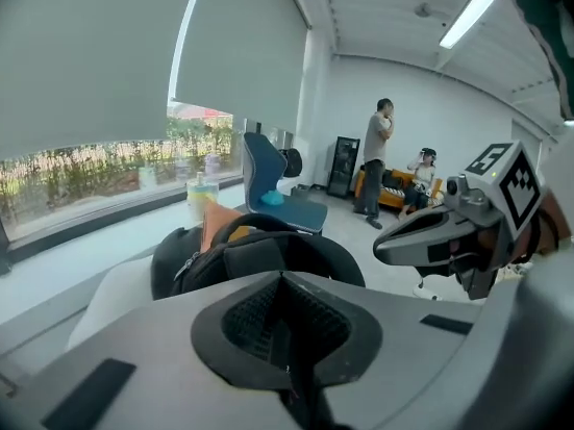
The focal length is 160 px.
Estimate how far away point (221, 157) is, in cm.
122.6
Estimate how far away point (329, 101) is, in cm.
273.4
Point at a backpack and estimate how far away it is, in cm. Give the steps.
Pixel: (294, 161)
Opposite edges: (289, 149), (294, 176)
Apparent span = √((294 - 289)² + (176 - 149)²) = 27 px
Actual span ≈ 34.9 cm
Depth = focal length · actual span / apparent span = 160 · 34.9 / 27 = 206.8 cm
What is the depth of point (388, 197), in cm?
218.4
